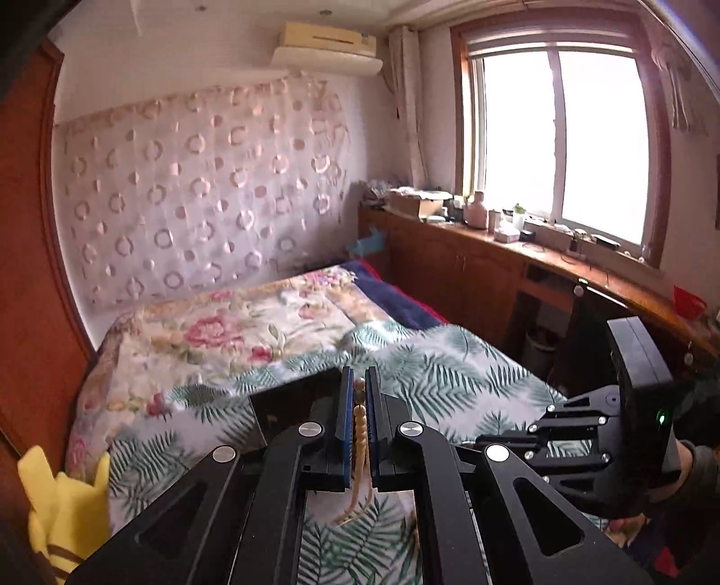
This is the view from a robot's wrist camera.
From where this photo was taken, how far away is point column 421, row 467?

0.07 m

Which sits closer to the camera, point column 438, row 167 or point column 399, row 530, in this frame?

Point column 399, row 530

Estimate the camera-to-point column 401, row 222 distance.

1.88 m

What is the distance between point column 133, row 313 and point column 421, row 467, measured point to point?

1.51 m

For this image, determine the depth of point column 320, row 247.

2.23 m

